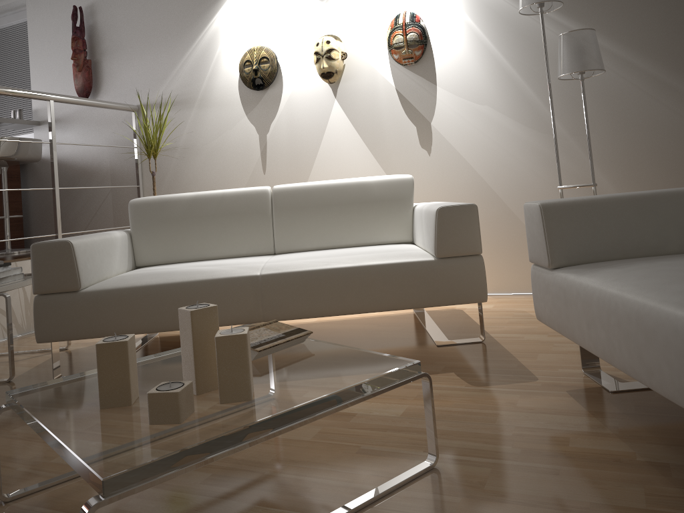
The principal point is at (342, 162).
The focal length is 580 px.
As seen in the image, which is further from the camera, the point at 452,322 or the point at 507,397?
the point at 452,322

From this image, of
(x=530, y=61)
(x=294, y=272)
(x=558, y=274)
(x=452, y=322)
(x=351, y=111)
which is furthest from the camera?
(x=351, y=111)

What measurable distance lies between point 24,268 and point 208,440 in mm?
3027

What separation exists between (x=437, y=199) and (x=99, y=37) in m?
3.06

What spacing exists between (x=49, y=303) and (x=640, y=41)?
3091mm

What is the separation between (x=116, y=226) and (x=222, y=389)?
12.3ft

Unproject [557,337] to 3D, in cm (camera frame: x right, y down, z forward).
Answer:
(88, 71, 238)

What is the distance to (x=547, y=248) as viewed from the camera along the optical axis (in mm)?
1770

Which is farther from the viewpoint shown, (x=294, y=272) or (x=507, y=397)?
(x=294, y=272)

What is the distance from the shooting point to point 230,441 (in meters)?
1.04

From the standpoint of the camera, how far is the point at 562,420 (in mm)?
1567

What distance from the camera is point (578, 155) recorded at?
3231mm

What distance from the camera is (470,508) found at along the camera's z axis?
3.87ft

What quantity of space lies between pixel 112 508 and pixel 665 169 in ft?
9.54

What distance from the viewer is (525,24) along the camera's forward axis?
336 centimetres

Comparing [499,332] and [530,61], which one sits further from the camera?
[530,61]

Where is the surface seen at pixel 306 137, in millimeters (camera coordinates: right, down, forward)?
(-236, -172, 3932)

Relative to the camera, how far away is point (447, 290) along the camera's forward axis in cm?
228

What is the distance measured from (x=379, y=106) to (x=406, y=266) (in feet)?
5.32

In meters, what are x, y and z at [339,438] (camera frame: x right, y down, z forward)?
(-0.01, 0.74, 1.58)

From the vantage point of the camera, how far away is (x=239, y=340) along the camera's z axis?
120 cm

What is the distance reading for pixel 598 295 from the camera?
1.43 metres

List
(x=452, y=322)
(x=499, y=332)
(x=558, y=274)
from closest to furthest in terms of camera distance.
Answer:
(x=558, y=274), (x=499, y=332), (x=452, y=322)
